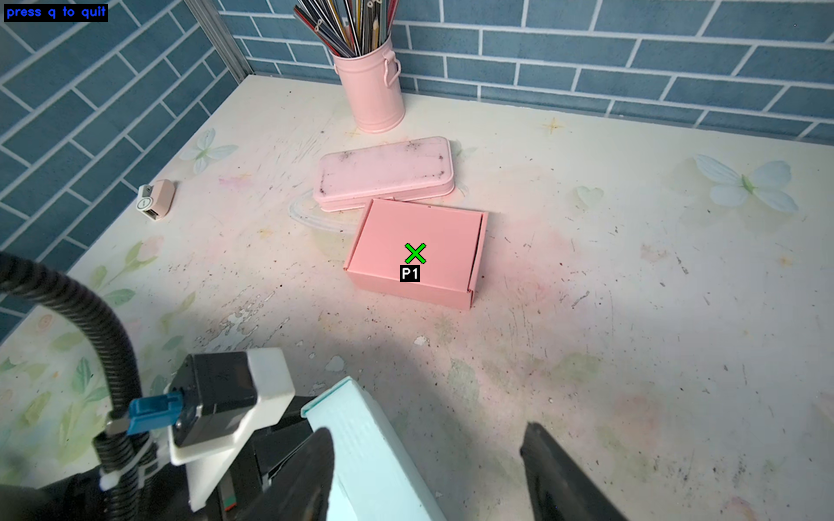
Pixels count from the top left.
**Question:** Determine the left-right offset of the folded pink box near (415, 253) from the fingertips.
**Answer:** left: 6 millimetres

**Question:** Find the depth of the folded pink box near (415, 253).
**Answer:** 343 millimetres

